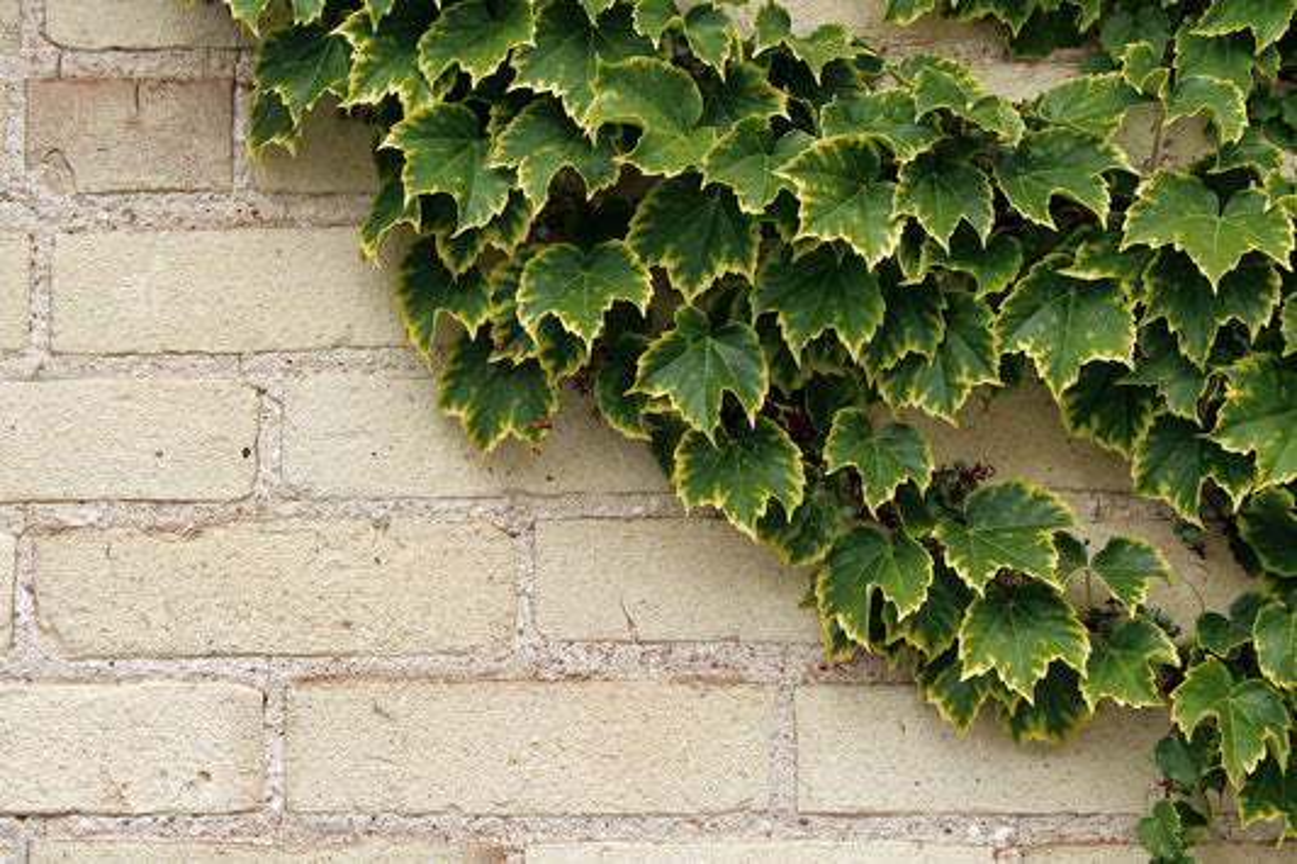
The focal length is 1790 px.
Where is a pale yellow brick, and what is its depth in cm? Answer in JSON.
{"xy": [529, 745], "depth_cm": 80.8}
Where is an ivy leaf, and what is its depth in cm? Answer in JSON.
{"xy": [1205, 222], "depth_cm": 75.0}
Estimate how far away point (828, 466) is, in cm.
77.4
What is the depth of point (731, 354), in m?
0.77
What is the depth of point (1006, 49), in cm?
80.7
